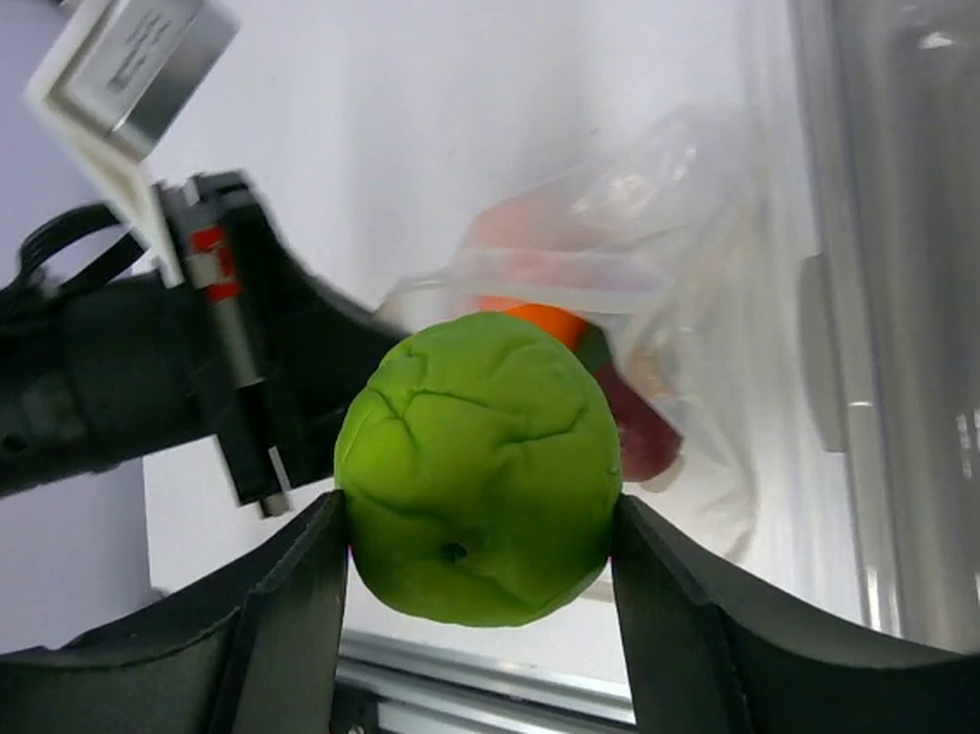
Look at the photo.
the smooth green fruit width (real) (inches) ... 2.2
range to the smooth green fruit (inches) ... 5.0
